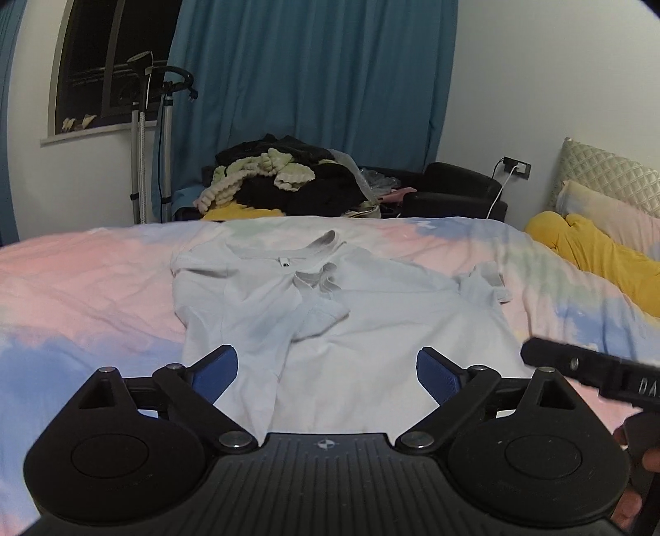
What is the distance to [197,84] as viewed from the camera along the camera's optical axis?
1162 millimetres

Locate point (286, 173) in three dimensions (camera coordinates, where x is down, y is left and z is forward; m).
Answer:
(-0.425, 0.163, 1.227)

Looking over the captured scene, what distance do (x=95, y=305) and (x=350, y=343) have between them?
1.084ft

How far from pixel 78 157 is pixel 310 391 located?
1667mm

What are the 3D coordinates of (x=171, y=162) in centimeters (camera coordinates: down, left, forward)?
(-54.5, 73.9, 127.9)

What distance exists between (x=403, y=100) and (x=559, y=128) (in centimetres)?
95.1

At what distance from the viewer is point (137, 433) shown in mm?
55

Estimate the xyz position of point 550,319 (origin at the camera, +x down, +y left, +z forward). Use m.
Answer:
(0.079, -0.412, 0.458)

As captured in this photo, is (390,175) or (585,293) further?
(390,175)

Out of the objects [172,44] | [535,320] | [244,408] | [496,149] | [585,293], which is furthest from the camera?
[496,149]

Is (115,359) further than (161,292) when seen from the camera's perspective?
No

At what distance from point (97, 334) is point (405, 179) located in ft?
6.060

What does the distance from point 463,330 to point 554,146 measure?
54.19 inches

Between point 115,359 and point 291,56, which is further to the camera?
point 291,56

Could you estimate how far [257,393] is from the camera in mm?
248

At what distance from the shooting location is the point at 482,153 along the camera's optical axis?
61.34 inches

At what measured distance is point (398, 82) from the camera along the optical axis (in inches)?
61.70

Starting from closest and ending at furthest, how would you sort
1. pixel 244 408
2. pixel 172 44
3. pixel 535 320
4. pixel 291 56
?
1. pixel 244 408
2. pixel 535 320
3. pixel 172 44
4. pixel 291 56

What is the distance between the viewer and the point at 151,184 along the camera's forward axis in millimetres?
1087

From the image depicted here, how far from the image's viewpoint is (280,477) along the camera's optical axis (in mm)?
50

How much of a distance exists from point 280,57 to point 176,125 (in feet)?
2.055

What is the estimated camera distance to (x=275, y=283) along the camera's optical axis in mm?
449

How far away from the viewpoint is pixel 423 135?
182.1cm
